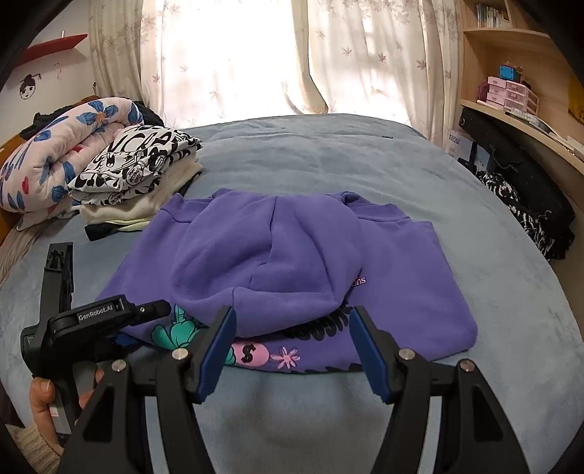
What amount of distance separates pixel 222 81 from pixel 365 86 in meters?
0.786

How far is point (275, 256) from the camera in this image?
0.804 feet

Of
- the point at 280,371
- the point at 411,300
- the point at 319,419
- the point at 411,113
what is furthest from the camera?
the point at 411,113

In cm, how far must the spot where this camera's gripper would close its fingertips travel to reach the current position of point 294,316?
6.1

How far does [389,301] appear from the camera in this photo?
24.0 centimetres

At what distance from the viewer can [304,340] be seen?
20.5cm

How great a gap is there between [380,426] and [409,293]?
160 millimetres

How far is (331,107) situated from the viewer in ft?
3.348

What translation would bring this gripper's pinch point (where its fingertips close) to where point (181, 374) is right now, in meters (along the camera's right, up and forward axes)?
(-0.043, -0.009, -0.063)

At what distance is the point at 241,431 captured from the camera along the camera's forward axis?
146mm

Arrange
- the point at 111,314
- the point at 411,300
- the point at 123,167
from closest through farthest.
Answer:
the point at 111,314 < the point at 411,300 < the point at 123,167

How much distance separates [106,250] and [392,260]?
53.7cm

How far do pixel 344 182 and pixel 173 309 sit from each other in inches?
16.17

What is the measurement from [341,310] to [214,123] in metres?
1.285

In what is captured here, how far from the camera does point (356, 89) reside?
0.946m

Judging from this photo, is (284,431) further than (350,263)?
No

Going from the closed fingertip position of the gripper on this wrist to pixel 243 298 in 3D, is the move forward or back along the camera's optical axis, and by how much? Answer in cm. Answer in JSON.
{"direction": "forward", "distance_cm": 5.9}

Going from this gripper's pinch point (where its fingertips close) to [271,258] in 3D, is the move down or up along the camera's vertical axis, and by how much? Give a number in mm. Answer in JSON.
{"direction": "up", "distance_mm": 29}

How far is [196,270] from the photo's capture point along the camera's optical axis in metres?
0.225

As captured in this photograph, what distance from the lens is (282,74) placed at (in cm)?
90.0

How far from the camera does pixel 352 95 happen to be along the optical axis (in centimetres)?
97.0

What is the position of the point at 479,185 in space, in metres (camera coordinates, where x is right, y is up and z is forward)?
(0.560, 0.198, 0.475)

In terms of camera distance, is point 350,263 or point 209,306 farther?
point 350,263

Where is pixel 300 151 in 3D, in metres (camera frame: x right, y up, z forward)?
(0.023, 0.295, 0.612)

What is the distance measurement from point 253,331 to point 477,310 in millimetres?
287

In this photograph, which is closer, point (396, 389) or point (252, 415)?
point (396, 389)

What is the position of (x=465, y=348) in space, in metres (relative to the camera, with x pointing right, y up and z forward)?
(0.195, -0.110, 0.177)
